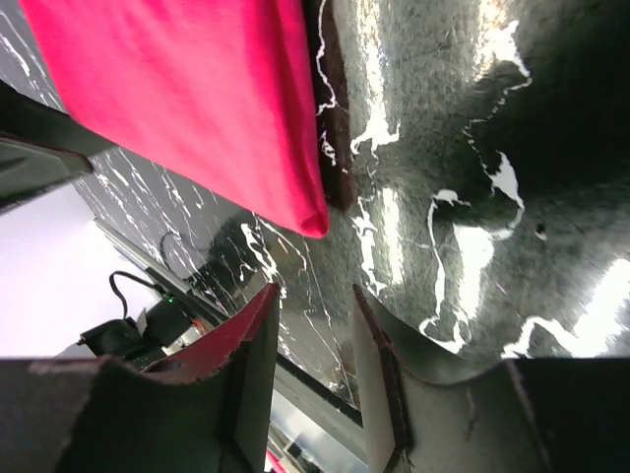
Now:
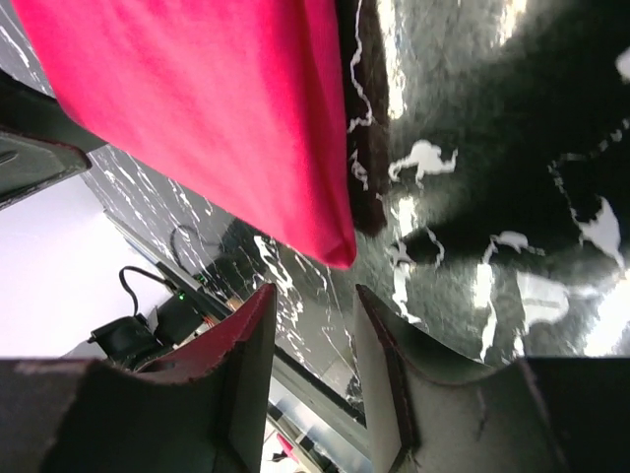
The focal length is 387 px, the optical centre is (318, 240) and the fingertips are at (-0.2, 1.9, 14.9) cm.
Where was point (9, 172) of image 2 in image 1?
[19, 177]
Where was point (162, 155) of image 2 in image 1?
[160, 145]
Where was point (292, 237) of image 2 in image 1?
[273, 210]
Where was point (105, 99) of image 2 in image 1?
[108, 98]
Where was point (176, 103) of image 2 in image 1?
[174, 96]
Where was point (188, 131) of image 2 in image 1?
[184, 121]
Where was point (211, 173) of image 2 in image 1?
[203, 158]
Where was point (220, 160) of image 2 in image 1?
[212, 144]
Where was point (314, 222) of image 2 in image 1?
[292, 194]
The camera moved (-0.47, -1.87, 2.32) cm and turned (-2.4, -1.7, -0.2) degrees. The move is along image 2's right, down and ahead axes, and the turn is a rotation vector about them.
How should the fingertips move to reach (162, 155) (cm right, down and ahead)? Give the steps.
In image 1: (160, 145)
Lens distortion: small
Corrected for the turn = (160, 145) rotated by (2.4, 1.7, 0.2) degrees = (172, 128)
Disparity in y = 128 - 155 = -27 px
Pixels from centre = 128 - 240 = -112 px
Depth = (focal length * move down - pixels from centre * move ahead) / disparity = (387 * (-1.87) - (-112) * 2.32) / (-27) = (-723.69 - (-259.84)) / (-27) = -463.85 / (-27) = 17.2 cm
Right of the camera = (x - centre x) * depth / focal length = (162 - 318) * 17.2 / 387 = -6.9 cm
Down from the camera = (y - centre y) * depth / focal length = (155 - 240) * 17.2 / 387 = -3.8 cm
Offset = (right, down, depth) - fingertips = (-6.9, -3.8, 17.2) - (-0.2, 1.9, 14.9) = (-6.7, -5.7, 2.3) cm
Would the fingertips close on that exact spot? no
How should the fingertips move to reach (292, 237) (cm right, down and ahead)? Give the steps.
In image 1: (273, 210)
Lens distortion: small
Corrected for the turn = (273, 210) rotated by (2.4, 1.7, 0.2) degrees = (285, 194)
Disparity in y = 194 - 237 = -43 px
Pixels from centre = 194 - 240 = -46 px
Depth = (focal length * move down - pixels from centre * move ahead) / disparity = (387 * (-1.87) - (-46) * 2.32) / (-43) = (-723.69 - (-106.72)) / (-43) = -616.97 / (-43) = 14.3 cm
Right of the camera = (x - centre x) * depth / focal length = (292 - 318) * 14.3 / 387 = -1.0 cm
Down from the camera = (y - centre y) * depth / focal length = (237 - 240) * 14.3 / 387 = -0.1 cm
Offset = (right, down, depth) - fingertips = (-1.0, -0.1, 14.3) - (-0.2, 1.9, 14.9) = (-0.8, -2.0, -0.6) cm
Would the fingertips close on that exact spot? maybe
